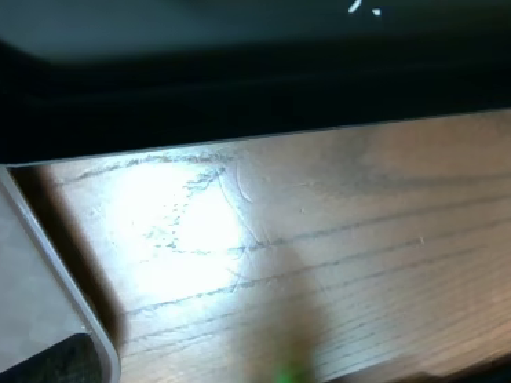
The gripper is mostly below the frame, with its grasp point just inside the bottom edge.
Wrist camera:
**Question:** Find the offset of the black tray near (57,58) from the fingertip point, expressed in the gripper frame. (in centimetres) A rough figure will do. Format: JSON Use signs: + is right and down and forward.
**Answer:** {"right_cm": -10, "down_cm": -5, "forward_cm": 10}

